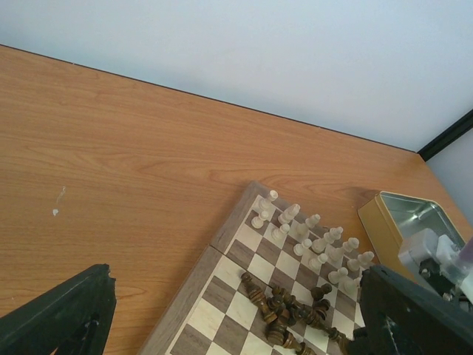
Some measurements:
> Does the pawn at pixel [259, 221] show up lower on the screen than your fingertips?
no
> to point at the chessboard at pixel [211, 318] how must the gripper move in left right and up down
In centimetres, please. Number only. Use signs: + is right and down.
-2.7, 18.1
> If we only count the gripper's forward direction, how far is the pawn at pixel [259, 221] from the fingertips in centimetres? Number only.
25.8
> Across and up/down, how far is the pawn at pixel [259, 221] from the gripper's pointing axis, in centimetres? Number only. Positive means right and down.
2.9, 14.4
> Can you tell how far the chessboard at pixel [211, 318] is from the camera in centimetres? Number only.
29.4
